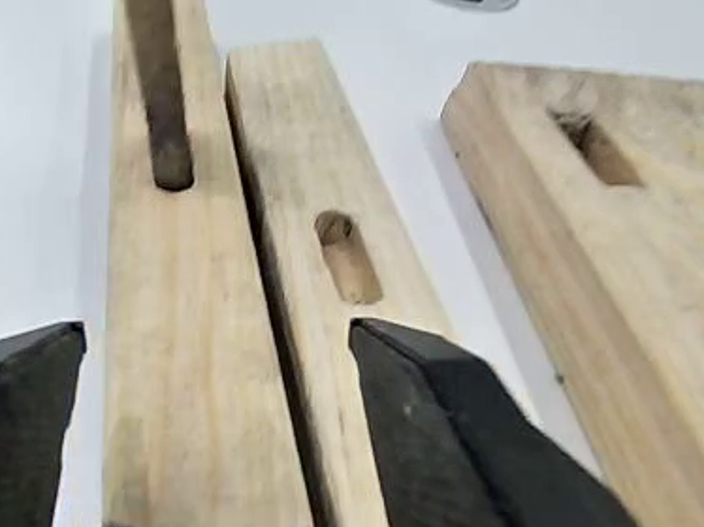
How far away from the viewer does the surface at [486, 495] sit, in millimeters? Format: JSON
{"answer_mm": 57}
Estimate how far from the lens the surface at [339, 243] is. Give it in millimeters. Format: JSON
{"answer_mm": 152}
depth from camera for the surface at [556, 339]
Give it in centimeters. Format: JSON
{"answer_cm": 15.9}
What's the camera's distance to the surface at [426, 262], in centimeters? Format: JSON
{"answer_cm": 17.1}
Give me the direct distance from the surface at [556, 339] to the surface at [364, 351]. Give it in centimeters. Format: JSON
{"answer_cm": 8.4}
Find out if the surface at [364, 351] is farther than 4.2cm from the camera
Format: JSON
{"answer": true}
